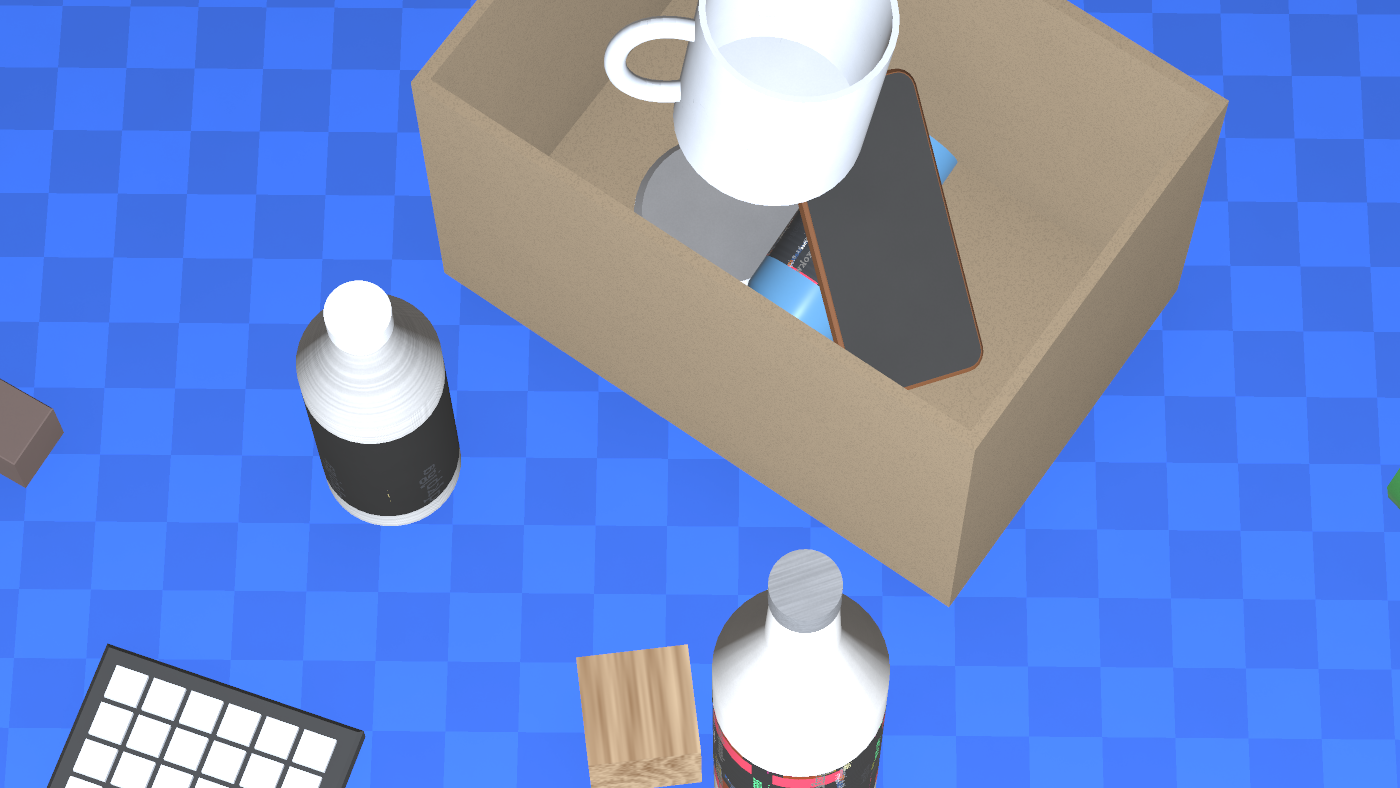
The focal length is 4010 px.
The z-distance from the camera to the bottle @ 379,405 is 5.9 ft.
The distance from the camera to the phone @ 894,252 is 6.1 ft.
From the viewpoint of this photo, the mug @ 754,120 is 5.7 ft away.
